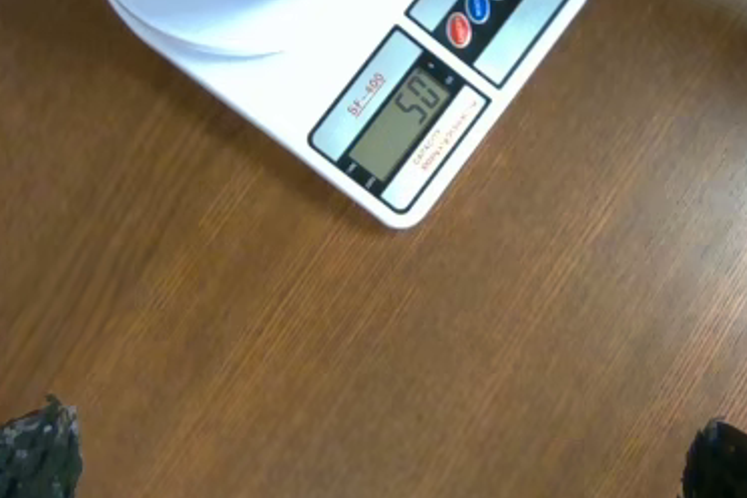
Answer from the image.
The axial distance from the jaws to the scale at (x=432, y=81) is 22.3cm.
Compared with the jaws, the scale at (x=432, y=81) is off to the right.
